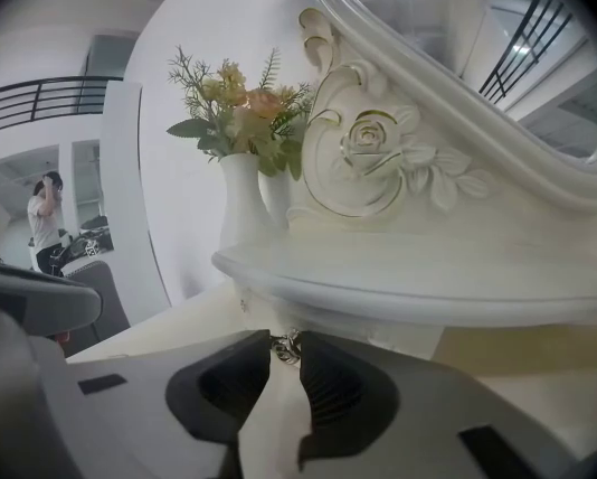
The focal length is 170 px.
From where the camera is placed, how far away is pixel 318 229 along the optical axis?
21.8 cm

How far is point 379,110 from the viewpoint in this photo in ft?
0.468

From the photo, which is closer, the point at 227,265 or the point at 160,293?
the point at 227,265

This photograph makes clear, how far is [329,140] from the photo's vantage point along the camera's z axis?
0.587 ft

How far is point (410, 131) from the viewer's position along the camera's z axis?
136 millimetres

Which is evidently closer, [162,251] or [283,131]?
[283,131]

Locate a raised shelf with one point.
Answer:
[436,278]

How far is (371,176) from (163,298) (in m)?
1.397

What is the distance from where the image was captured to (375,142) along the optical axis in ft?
0.475

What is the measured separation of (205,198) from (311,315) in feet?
1.416

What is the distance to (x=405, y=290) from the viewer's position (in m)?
0.063

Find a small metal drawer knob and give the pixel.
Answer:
[285,349]

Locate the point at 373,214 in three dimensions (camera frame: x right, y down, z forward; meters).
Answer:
(0.082, -0.028, 0.176)

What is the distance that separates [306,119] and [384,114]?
0.310ft

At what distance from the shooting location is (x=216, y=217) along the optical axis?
0.399 meters

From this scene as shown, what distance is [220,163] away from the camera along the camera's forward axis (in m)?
0.214

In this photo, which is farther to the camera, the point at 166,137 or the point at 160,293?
the point at 160,293

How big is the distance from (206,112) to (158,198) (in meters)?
0.723

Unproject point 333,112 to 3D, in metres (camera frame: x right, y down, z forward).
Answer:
(0.042, -0.146, 0.169)
